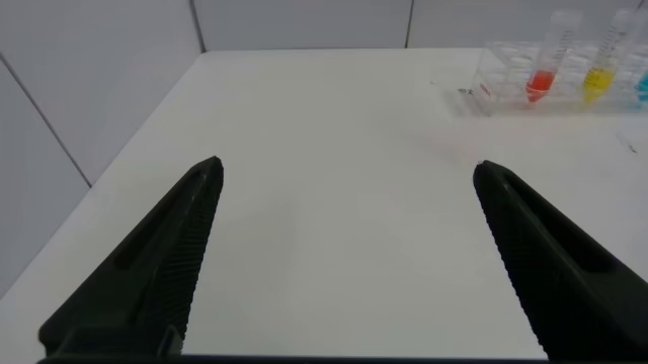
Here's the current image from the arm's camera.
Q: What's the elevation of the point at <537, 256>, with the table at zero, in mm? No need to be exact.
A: 165 mm
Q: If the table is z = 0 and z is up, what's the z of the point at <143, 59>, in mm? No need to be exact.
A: 65 mm
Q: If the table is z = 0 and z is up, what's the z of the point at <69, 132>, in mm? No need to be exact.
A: 59 mm
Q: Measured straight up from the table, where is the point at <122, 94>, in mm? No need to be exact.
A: 49 mm
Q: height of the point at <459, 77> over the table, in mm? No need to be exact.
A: 0 mm
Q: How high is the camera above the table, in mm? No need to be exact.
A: 235 mm
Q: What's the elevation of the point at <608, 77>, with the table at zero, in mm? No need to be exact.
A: 45 mm
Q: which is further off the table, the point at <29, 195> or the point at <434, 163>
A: The point at <29, 195>
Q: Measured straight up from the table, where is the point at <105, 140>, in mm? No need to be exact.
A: 25 mm
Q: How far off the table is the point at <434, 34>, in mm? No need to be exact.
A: 20 mm
